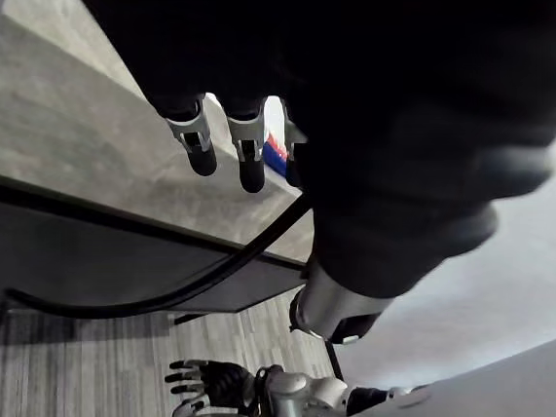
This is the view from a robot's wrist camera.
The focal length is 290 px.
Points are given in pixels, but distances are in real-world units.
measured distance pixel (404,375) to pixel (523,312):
747 mm.
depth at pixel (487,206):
60 mm.
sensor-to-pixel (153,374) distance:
870 mm.
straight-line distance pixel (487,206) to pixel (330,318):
82 mm.
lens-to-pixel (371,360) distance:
1834 mm.
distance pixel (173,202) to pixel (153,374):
749 mm.
